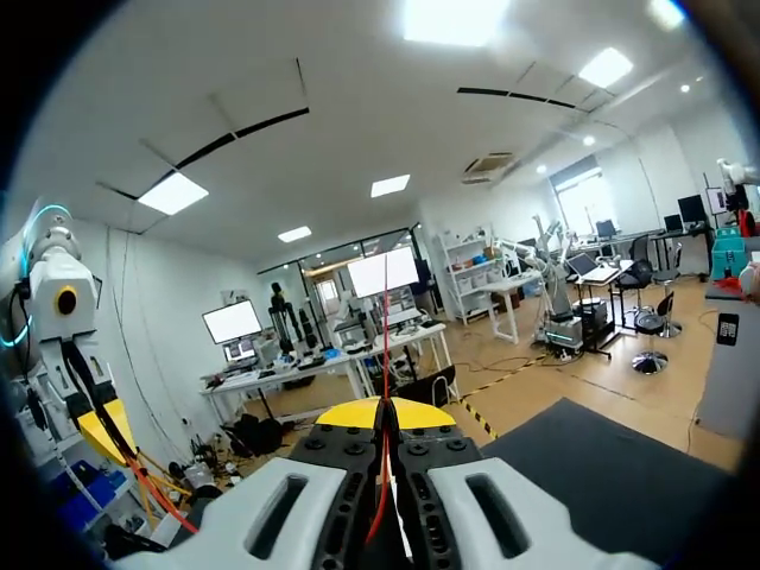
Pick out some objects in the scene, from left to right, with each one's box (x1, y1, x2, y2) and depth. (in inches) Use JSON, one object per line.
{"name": "white desk", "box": [200, 353, 365, 424], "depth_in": 74.8}
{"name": "computer monitor", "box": [203, 300, 261, 344], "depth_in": 85.6}
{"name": "computer monitor", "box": [223, 337, 255, 362], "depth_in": 88.5}
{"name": "computer monitor", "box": [348, 247, 419, 298], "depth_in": 91.4}
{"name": "white desk", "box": [353, 323, 461, 401], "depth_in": 77.0}
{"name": "white desk", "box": [480, 270, 542, 344], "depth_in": 111.0}
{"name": "laptop", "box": [568, 253, 619, 283], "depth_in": 70.7}

